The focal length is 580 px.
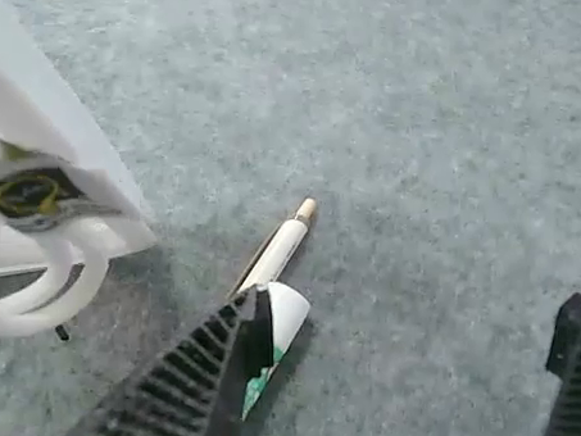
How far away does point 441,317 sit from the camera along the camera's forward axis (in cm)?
22.9

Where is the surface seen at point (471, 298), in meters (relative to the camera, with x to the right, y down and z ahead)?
(0.073, 0.032, 0.233)

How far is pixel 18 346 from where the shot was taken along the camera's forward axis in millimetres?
232

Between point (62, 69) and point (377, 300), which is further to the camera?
point (62, 69)

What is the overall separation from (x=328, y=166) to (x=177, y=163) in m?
0.070

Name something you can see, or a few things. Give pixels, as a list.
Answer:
- glue stick (275, 323)

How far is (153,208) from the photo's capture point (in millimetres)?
261

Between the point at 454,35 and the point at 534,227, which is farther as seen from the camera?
the point at 454,35

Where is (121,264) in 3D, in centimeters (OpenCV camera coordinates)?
(-7.1, 2.0, 24.8)

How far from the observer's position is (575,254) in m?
0.240

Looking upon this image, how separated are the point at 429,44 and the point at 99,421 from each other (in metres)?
0.268

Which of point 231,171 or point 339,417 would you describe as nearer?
point 339,417

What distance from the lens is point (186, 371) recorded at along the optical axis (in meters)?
0.104

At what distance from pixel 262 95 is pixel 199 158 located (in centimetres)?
4.7

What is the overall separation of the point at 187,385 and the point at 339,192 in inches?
6.72

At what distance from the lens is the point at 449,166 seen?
0.265 m

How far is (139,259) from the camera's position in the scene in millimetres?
249

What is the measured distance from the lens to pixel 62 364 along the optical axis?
228 millimetres
